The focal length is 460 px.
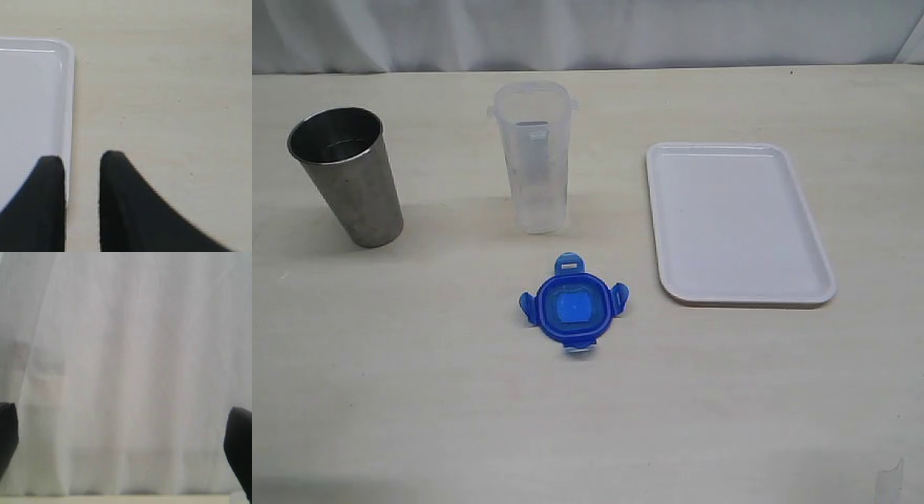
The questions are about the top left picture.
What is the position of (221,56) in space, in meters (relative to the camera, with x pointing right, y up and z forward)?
(0.107, 0.079, 0.538)

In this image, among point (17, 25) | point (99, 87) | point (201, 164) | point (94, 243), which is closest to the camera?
point (94, 243)

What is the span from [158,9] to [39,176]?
0.554 m

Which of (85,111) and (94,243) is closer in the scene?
(94,243)

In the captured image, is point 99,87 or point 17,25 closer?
point 99,87

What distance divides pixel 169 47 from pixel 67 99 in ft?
0.534

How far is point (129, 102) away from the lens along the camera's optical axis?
455 mm

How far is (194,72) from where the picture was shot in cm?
50.7

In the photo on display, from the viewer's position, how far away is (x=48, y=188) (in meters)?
0.096

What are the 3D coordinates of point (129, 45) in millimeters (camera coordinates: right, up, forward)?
(5, 94, 541)

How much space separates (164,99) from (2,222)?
0.391 meters

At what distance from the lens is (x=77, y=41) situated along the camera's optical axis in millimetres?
537

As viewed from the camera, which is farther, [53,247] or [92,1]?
[92,1]

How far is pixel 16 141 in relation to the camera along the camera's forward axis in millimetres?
399

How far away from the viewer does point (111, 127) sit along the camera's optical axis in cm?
42.5

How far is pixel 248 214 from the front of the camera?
36.8cm

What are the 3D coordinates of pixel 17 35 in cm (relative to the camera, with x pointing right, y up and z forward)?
(-13.0, 10.9, 53.9)

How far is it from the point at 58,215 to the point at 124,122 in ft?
1.105

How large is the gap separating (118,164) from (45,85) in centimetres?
36.6

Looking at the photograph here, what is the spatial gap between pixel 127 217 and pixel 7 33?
0.491 metres

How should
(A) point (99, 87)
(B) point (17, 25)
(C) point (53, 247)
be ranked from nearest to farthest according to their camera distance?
(C) point (53, 247) → (A) point (99, 87) → (B) point (17, 25)

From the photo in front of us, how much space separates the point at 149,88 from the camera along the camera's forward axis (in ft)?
1.562

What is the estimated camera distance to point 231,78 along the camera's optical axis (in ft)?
1.658
